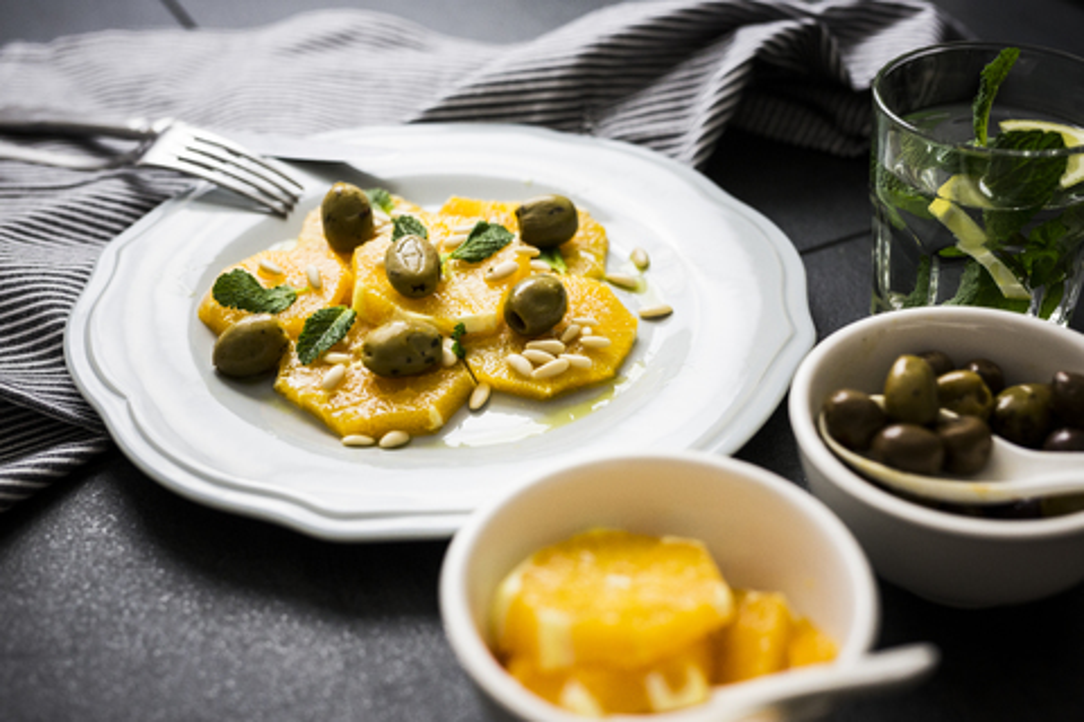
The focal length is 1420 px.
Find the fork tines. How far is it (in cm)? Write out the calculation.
Position in the image: (226, 165)
Edge pixels: (159, 138), (299, 197)
Apparent size = sqrt((299 - 159)^2 + (197 - 138)^2) = 152 px
True size ≈ 6.3 cm
Depth = focal length * true size / apparent size = 1420 * 6.3 / 152 = 58.9 cm
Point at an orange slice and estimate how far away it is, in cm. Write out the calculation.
Position in the image: (610, 601)
Edge pixels: (493, 619), (728, 587)
Apparent size = sqrt((728 - 493)^2 + (619 - 587)^2) = 237 px
True size ≈ 6.0 cm
Depth = focal length * true size / apparent size = 1420 * 6.0 / 237 = 35.9 cm
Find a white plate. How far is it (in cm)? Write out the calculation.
Position in the image: (473, 450)
Edge pixels: (80, 382), (805, 287)
Apparent size = sqrt((805 - 80)^2 + (382 - 287)^2) = 731 px
True size ≈ 25.3 cm
Depth = focal length * true size / apparent size = 1420 * 25.3 / 731 = 49.1 cm
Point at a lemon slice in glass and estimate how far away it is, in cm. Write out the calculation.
Position in the image: (974, 233)
Edge pixels: (942, 186), (1017, 298)
Apparent size = sqrt((1017 - 942)^2 + (298 - 186)^2) = 135 px
True size ≈ 4.5 cm
Depth = focal length * true size / apparent size = 1420 * 4.5 / 135 = 47.3 cm
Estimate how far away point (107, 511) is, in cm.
45.7
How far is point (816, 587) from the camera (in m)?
0.367
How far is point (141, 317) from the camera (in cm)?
51.7
